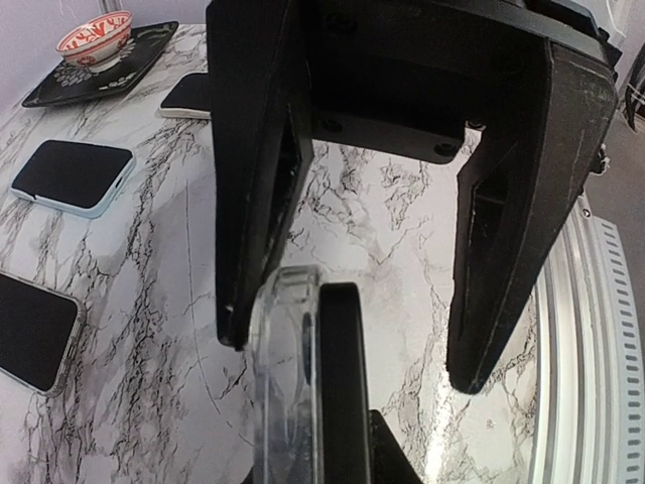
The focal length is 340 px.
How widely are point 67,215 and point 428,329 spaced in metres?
0.312

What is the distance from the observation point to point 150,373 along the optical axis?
18.5 cm

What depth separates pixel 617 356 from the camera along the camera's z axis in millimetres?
203

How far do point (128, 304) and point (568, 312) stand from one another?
1.090 ft

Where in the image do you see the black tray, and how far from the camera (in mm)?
[141,61], 361 mm

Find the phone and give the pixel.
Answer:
[343,393]

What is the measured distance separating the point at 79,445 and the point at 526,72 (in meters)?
0.278

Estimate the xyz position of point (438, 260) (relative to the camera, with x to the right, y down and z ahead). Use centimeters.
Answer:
(8.0, 0.8, 23.8)

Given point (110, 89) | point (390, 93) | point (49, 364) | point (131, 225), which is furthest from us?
point (110, 89)

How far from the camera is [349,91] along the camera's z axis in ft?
0.314

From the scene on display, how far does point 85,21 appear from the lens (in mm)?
440

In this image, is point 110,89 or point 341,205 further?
point 110,89

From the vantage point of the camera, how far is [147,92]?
337mm

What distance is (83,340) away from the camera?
0.622 feet

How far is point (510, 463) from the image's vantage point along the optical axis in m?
0.165

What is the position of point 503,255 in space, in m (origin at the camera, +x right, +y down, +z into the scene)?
(0.035, 0.001, 0.063)

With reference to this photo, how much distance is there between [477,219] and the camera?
94mm

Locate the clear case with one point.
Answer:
(288, 388)

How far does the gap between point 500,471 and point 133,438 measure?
227mm

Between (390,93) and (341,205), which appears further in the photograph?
(341,205)

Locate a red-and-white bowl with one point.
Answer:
[96, 38]
